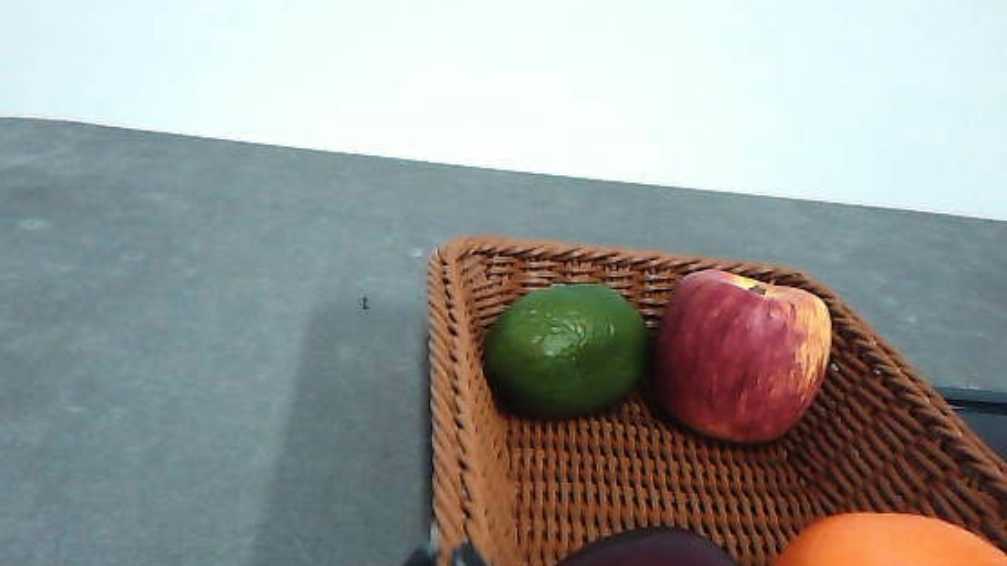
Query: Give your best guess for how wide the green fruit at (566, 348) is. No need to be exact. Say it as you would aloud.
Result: seventy-one millimetres
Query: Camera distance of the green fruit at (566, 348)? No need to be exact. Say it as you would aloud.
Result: three hundred thirty-nine millimetres
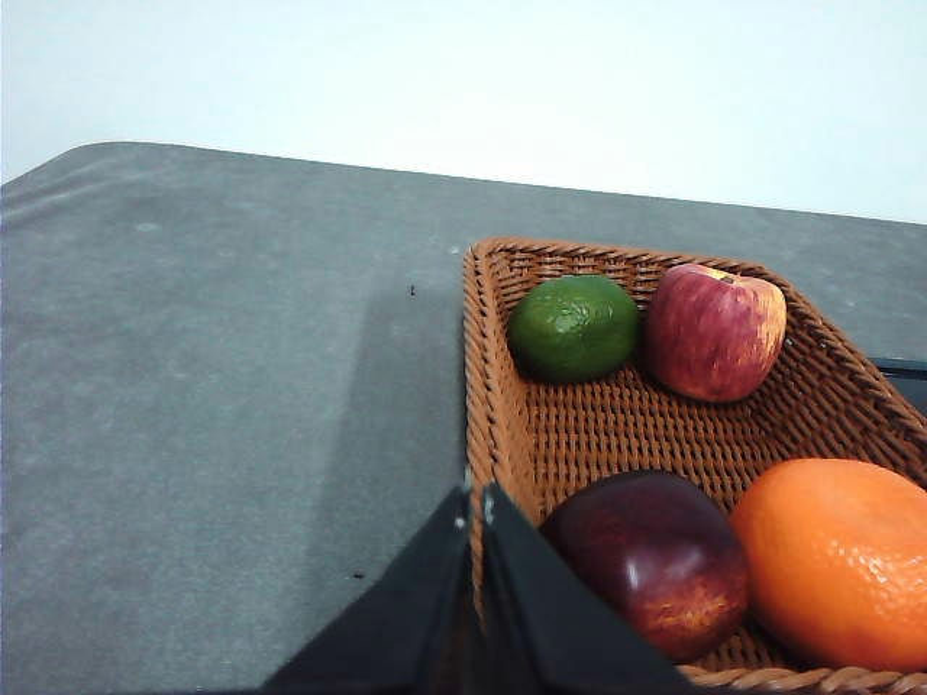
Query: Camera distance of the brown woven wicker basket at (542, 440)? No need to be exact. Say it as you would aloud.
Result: three hundred twenty-five millimetres
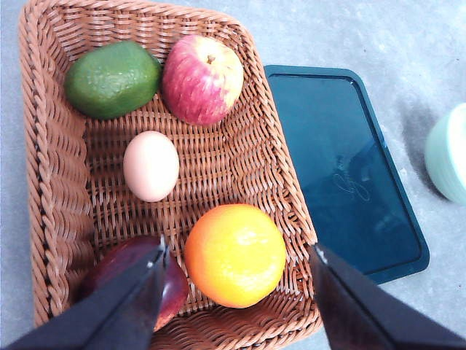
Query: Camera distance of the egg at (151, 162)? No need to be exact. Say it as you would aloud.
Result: two hundred fifty-eight millimetres
